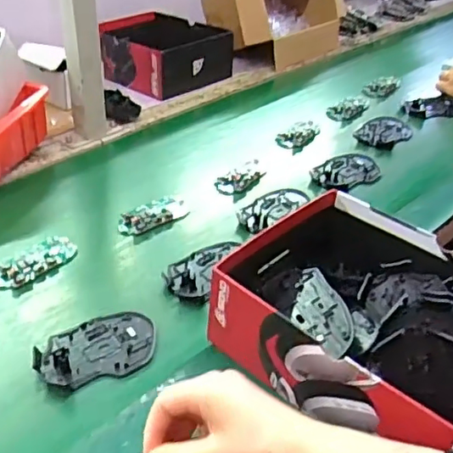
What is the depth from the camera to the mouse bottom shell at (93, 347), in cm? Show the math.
Opposite edges: (33, 370), (156, 334)
True size across the view ≈ 12.0 cm
Size in the image = sqrt((156 - 33)^2 + (370 - 334)^2) = 128 px
Focal length ≈ 560 px
Distance from the camera = focal length * true size / size in the image = 560 * 12.0 / 128 = 52.5 cm
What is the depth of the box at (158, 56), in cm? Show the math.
Opposite edges: (101, 56), (233, 56)
True size across the view ≈ 25.2 cm
Size in the image = 233 - 101 = 132 px
Distance from the camera = focal length * true size / size in the image = 560 * 25.2 / 132 = 106.9 cm
